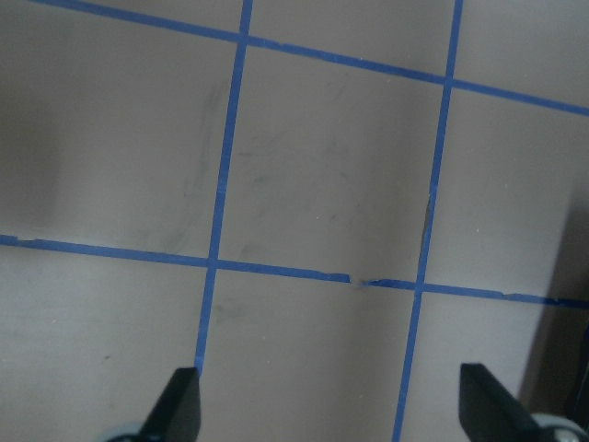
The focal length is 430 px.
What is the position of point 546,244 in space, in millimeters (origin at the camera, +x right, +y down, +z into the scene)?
(299, 32, 515)

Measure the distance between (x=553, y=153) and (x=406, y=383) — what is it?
32.6cm

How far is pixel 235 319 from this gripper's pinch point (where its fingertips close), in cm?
31.0

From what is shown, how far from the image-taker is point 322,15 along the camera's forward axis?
45.4 centimetres

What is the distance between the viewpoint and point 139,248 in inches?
17.10

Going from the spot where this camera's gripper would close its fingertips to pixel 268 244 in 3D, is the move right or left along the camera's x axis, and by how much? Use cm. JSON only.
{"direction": "left", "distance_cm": 4.5}

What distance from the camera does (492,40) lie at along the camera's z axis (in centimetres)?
49.0

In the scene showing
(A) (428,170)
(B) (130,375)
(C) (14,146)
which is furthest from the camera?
(A) (428,170)

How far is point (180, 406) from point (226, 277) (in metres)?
0.333

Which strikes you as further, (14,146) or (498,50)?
(498,50)

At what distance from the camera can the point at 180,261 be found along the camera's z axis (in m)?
0.442

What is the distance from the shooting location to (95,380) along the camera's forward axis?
434 millimetres

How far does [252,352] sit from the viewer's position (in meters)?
0.460

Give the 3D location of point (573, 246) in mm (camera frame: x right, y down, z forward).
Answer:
(337, 35, 522)

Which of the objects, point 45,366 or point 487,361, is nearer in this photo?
point 45,366

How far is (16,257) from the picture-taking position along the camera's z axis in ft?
1.360

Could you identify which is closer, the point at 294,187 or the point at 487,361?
the point at 294,187

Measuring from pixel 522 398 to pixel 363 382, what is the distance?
0.208 m

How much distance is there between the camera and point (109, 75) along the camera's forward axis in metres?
0.421

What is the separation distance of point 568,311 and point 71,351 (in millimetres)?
573

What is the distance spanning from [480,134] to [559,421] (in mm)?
371

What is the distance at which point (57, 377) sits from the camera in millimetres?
427

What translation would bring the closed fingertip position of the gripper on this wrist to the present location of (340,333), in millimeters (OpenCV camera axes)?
(35, 70, 317)

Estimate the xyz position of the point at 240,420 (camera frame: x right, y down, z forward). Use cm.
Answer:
(-6.5, 22.0, 46.2)

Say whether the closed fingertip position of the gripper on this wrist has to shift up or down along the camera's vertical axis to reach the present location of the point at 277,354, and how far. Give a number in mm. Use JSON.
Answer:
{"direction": "down", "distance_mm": 89}

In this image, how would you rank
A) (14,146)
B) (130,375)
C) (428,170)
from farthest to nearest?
1. (428,170)
2. (130,375)
3. (14,146)

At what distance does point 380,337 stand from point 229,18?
1.252 feet
